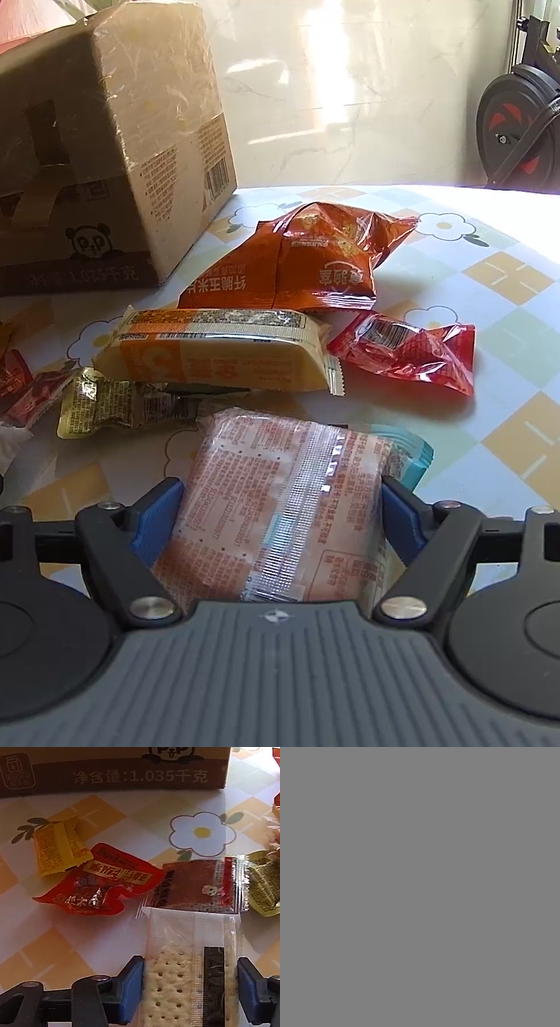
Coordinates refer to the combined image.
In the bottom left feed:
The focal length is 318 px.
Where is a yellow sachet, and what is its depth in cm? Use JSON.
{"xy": [59, 850], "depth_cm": 23.0}
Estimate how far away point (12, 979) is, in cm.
17.5
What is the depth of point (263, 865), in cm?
23.3
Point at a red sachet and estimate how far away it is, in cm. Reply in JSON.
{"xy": [102, 886], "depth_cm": 21.5}
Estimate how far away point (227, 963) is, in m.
0.143
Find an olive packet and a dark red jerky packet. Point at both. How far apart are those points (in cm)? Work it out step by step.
Olive packet: pixel (279, 882), depth ≈ 22.4 cm
Dark red jerky packet: pixel (199, 886), depth ≈ 20.0 cm
Offset across the image ≈ 5.9 cm
Depth offset = 22.4 - 20.0 = 2.4 cm
Straight-line distance = √(offset across the image² + depth offset²) = √(5.9² + 2.4²) = 6.4 cm
